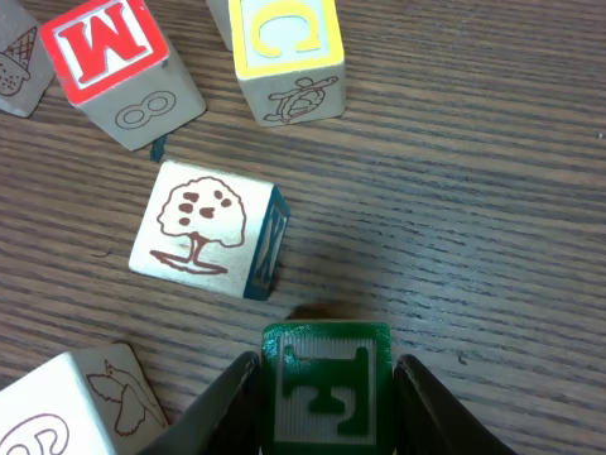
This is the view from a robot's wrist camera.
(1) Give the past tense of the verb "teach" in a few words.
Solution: It is "taught".
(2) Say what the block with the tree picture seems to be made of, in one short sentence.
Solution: It seems to be made of painted wood.
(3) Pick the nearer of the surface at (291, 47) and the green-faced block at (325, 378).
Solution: The green-faced block at (325, 378).
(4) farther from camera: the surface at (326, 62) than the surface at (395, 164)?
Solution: Nope.
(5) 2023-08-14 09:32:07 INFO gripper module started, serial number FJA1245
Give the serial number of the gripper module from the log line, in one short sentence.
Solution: The serial number is FJA1245.
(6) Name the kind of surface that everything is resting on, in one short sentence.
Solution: Everything is resting on a brownish-grey surface with a wood grain.
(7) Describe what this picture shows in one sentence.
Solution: Several toy blocks with letters and pictures are scattered on a wood-grain surface, with a green-faced block between dark gripper fingers at the bottom.
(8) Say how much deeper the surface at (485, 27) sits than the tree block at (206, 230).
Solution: 3.7 cm.
